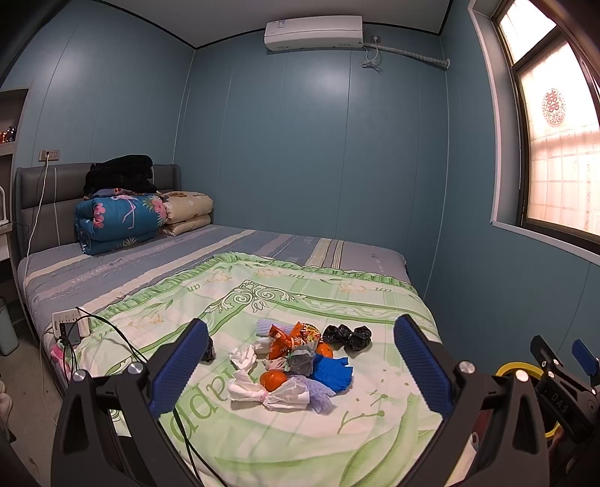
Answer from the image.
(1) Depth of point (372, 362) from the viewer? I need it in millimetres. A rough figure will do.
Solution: ~479 mm
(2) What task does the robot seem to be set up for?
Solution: Sorting or tidying a pile of small items
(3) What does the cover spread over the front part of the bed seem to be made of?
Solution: It seems to be made of soft fabric.
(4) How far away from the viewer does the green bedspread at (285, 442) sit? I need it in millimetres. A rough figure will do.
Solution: ~268 mm
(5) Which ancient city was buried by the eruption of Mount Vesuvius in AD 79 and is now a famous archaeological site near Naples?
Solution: The city was Pompeii.
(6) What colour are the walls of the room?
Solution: Blue
